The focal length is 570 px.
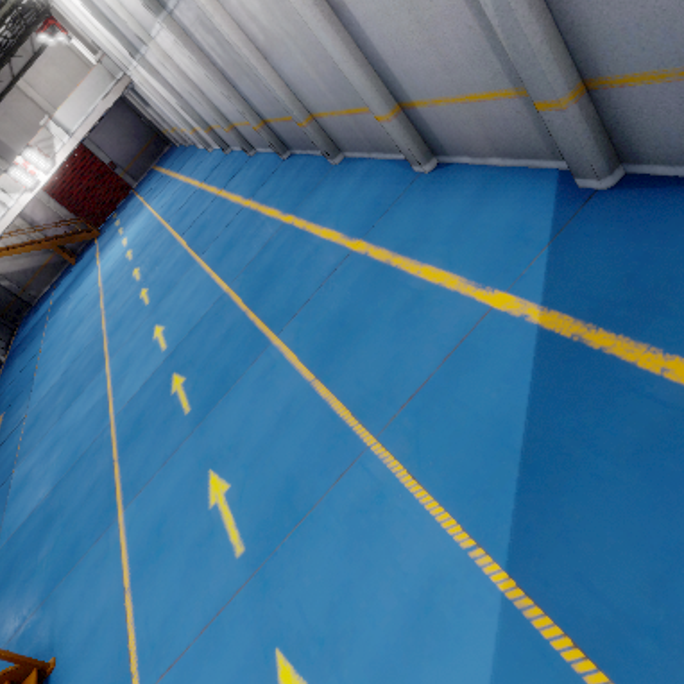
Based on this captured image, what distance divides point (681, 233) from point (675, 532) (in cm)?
283

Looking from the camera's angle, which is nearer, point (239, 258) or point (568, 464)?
point (568, 464)

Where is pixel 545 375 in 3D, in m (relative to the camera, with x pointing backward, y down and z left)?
(-5.02, 0.31, -1.82)

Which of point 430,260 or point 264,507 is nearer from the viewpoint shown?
point 264,507

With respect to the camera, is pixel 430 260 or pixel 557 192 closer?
pixel 557 192

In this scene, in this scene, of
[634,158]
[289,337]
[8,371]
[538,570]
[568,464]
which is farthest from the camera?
[8,371]

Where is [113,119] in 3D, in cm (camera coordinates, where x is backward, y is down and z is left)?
(-4045, -1373, 1433)

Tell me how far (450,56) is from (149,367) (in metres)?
9.49

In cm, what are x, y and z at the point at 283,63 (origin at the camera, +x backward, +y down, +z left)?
(-1162, -500, 101)

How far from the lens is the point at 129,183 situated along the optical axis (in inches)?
1636

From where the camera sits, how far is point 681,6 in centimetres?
427

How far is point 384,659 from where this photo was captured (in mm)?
4197

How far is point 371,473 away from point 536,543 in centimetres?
214

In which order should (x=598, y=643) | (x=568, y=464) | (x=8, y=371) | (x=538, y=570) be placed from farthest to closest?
1. (x=8, y=371)
2. (x=568, y=464)
3. (x=538, y=570)
4. (x=598, y=643)

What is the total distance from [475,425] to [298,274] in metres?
6.23

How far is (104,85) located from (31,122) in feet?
42.1

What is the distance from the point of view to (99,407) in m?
14.5

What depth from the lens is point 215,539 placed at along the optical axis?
7023 millimetres

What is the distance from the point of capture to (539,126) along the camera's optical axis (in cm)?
669

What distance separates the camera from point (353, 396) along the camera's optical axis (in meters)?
6.95

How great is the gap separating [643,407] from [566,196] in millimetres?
3229

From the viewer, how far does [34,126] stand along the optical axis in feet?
128

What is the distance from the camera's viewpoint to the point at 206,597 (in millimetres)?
6376
